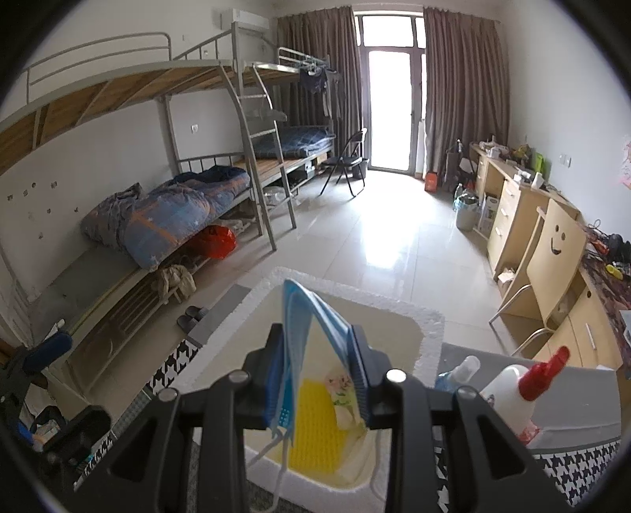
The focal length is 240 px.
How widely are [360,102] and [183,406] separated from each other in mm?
3656

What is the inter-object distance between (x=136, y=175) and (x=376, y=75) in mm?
3283

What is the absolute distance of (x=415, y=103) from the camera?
2.612 m

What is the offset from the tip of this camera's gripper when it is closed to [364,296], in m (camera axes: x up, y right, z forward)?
(0.013, 0.042, 0.080)

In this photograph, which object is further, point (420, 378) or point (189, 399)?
point (420, 378)

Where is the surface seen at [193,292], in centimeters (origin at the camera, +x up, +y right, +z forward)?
(-15.8, -84.1, 150.6)

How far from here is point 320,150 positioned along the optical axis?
113.80 inches

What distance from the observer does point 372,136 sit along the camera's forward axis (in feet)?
10.427

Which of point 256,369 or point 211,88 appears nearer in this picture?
point 256,369

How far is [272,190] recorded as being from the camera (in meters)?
2.260

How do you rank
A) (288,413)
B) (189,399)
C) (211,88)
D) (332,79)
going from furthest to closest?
(332,79)
(211,88)
(288,413)
(189,399)

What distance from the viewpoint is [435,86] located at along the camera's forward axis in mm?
2224

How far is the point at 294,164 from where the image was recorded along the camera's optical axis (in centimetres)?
238.9

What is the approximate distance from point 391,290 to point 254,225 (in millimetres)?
1395

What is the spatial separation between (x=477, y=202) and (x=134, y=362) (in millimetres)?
3017

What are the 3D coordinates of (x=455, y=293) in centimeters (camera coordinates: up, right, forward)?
(-16.1, 94.2, 143.5)

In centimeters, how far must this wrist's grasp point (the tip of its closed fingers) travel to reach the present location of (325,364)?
15.9

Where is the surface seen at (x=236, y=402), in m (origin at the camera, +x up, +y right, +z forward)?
(-0.043, -0.026, 0.067)

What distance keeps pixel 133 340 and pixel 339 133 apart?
3430 millimetres

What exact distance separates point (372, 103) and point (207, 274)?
3.160 meters

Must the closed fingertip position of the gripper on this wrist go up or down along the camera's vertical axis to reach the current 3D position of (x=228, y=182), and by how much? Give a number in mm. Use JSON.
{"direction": "up", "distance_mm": 654}

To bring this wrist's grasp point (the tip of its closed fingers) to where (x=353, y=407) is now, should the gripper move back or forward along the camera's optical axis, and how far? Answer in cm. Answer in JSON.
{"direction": "forward", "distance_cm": 10.0}

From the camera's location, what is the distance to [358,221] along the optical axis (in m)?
2.214

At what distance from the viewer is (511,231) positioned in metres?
1.210

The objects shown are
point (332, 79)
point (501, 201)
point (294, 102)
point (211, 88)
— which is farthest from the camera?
point (294, 102)

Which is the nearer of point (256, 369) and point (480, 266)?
point (256, 369)

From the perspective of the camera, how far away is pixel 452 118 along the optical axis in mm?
2378
